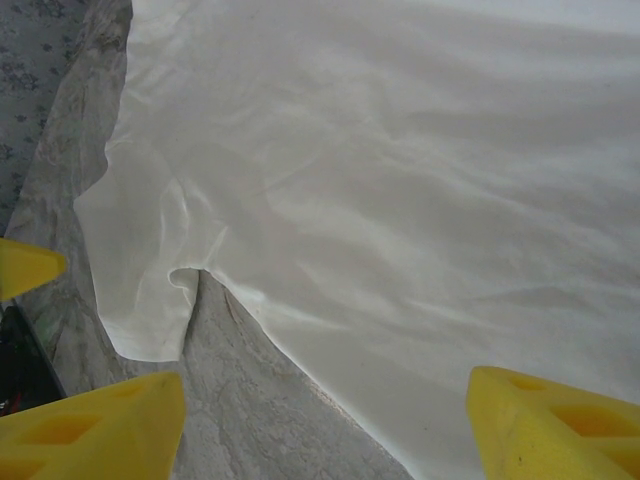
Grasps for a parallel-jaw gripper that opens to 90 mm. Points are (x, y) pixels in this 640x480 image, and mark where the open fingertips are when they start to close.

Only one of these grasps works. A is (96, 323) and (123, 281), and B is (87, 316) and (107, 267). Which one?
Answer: A

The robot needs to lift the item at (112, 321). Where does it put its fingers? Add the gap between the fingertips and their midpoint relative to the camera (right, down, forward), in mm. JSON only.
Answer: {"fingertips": [[107, 351], [129, 297]], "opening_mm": 53, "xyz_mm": [-174, 72, 332]}

